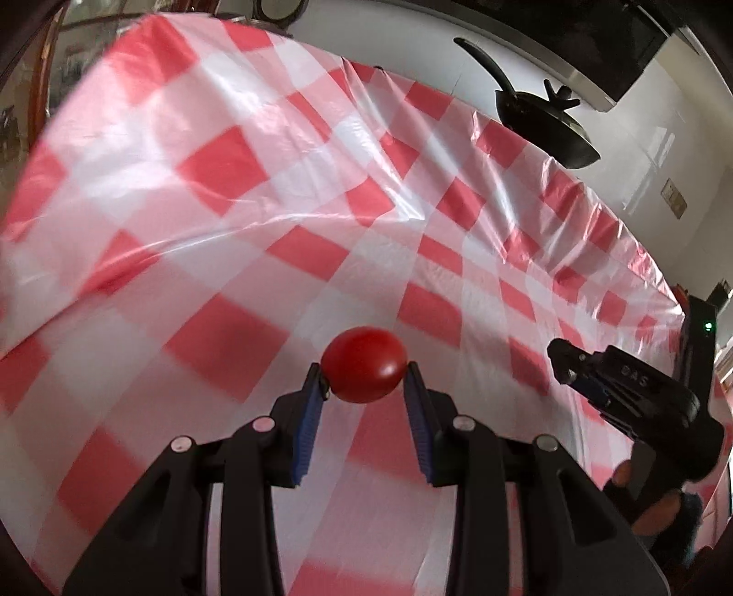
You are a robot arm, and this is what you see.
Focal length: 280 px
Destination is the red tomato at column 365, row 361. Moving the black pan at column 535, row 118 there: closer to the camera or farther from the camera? closer
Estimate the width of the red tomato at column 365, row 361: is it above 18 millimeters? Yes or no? yes
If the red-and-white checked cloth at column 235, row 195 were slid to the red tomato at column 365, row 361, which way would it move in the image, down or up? down
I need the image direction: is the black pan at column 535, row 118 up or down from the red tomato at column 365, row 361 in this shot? up
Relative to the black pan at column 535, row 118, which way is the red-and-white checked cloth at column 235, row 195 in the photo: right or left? left
